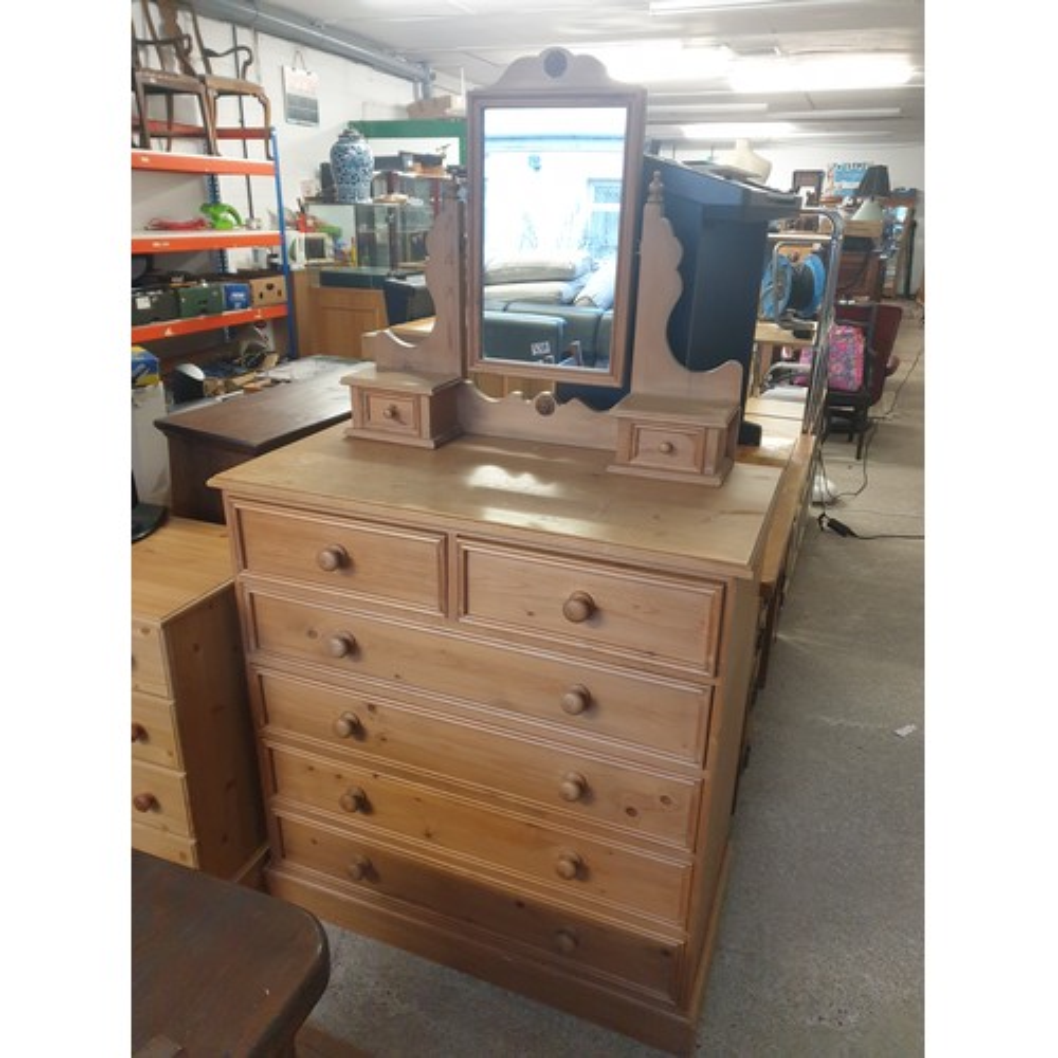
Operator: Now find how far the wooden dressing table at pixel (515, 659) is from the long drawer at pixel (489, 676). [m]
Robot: About 0.058 m.
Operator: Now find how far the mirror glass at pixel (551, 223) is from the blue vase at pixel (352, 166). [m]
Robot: About 3.267 m.
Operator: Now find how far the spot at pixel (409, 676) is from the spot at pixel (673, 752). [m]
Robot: About 0.472 m.
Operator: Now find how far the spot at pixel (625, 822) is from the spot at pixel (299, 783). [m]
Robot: About 0.641 m.
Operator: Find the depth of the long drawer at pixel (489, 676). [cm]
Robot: About 189.0 cm.
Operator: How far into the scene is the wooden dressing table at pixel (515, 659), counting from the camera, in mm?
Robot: About 1867 mm.
